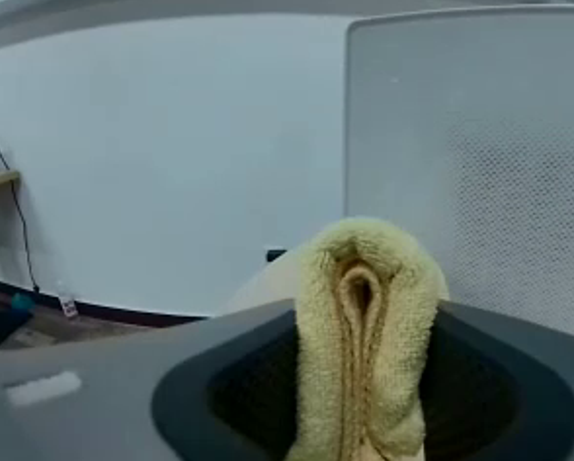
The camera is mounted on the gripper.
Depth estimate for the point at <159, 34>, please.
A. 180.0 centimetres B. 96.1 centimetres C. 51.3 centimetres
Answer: B. 96.1 centimetres
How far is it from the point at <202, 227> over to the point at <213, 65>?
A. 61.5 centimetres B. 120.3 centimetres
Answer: A. 61.5 centimetres
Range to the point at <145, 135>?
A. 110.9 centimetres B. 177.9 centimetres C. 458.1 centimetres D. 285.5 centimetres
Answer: A. 110.9 centimetres
